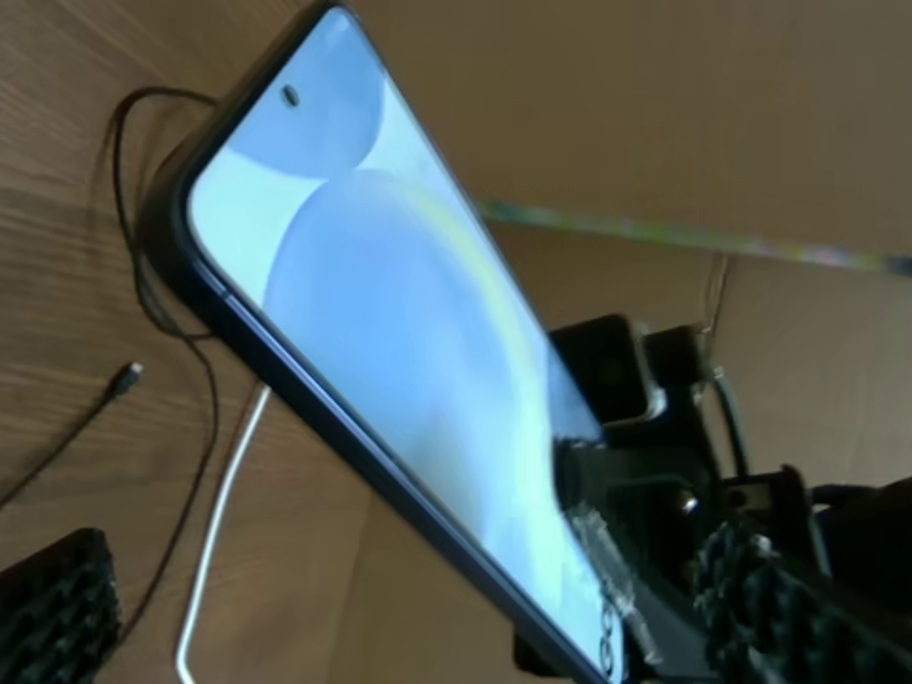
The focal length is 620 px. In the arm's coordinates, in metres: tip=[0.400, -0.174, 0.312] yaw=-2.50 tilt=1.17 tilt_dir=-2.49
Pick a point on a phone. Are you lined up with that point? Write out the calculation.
Phone: at (320, 246)
Spot straight below the gripper: left of the image
Gap right in the image: about 0.013 m
Gap up in the image: about 0.045 m
Image right, in the arm's axes = (cos(yaw), sin(yaw)) = (cos(-2.50), sin(-2.50)) = (-0.801, -0.598)
Image up, in the arm's axes = (-sin(yaw), cos(yaw)) = (0.598, -0.801)
Move = gap right * image right + gap up * image up = 0.013 * (-0.801, -0.598) + 0.045 * (0.598, -0.801) = (0.016, -0.044) m
Goal = tip + move = (0.400, -0.174) + (0.016, -0.044) = (0.416, -0.218) m
Length of the move = sqrt(0.016^2 + (-0.044)^2) = 0.047 m
Lined up (within 0.02 m)? 0.047 >= 0.02, so no
